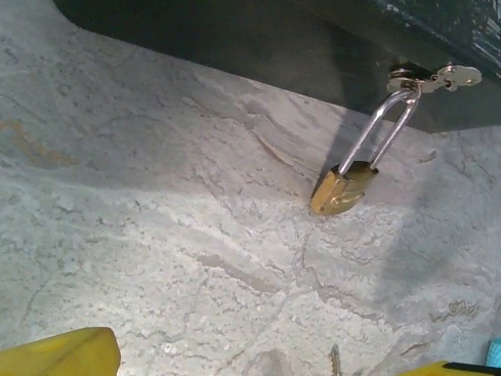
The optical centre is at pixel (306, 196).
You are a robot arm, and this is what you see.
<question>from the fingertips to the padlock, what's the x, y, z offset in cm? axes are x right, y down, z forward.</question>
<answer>1.5, -3.9, 9.5</answer>
